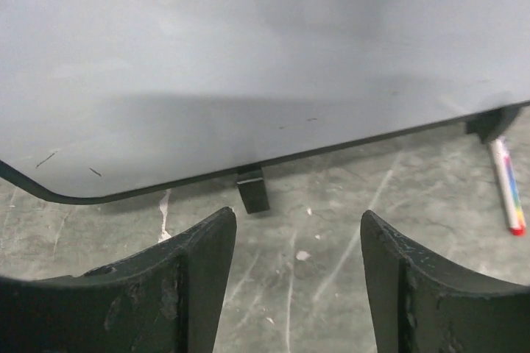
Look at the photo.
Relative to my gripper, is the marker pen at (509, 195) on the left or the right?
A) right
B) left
A)
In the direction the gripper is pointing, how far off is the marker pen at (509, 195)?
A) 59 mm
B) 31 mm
A)
